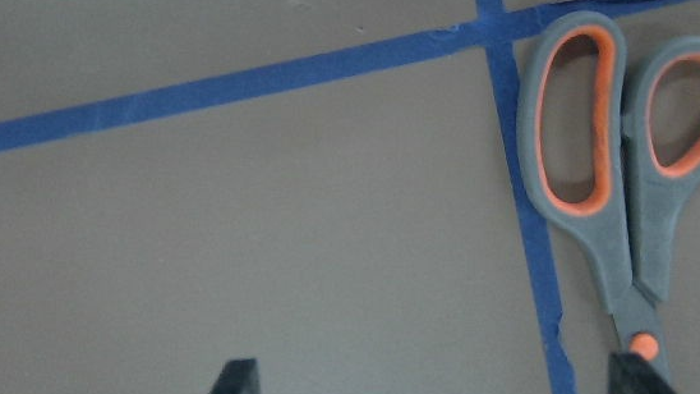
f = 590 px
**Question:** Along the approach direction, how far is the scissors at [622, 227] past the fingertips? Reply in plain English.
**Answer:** The approach depth from the fingertips to the scissors at [622, 227] is about 4.5 centimetres.

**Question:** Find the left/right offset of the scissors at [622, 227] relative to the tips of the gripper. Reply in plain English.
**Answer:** To line the gripper up with the scissors at [622, 227], it needs to move 6.8 centimetres to the right.

